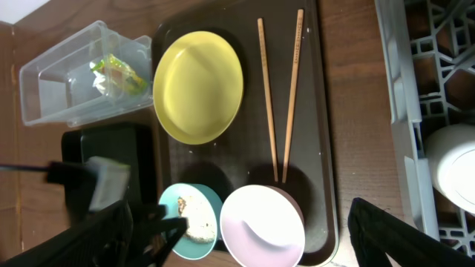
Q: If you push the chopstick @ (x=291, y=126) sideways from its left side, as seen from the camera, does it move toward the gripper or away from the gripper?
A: away from the gripper
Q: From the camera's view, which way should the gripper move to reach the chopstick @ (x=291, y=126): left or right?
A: right
